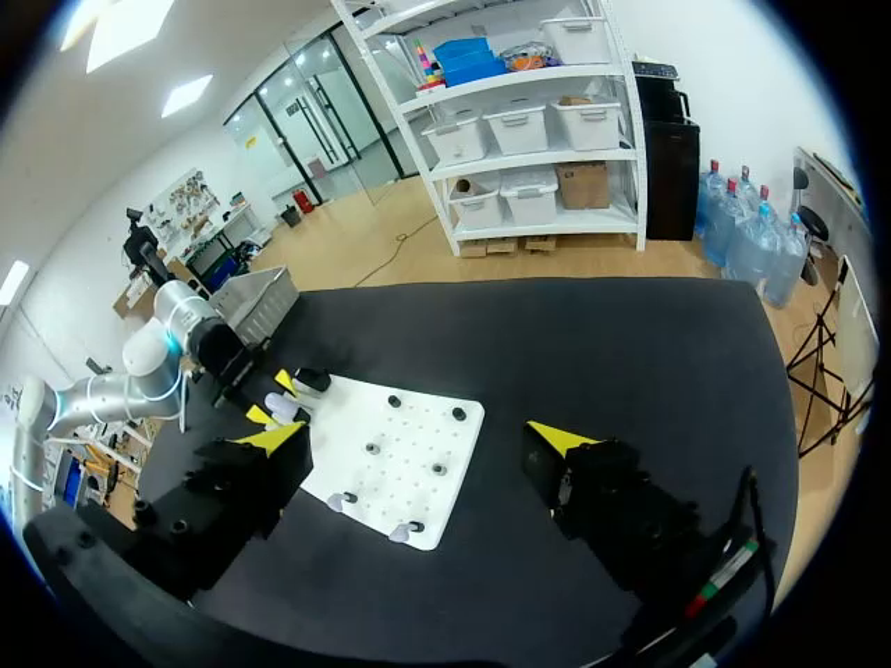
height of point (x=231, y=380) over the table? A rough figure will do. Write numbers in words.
Nine centimetres.
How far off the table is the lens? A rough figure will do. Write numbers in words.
Twenty-seven centimetres.
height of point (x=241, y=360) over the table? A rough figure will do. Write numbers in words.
Nine centimetres.
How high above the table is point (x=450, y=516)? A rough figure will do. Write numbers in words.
Zero centimetres.
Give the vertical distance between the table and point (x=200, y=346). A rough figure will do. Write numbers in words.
Sixteen centimetres.
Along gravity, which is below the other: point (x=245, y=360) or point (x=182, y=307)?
Point (x=245, y=360).
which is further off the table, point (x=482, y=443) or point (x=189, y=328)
Point (x=189, y=328).
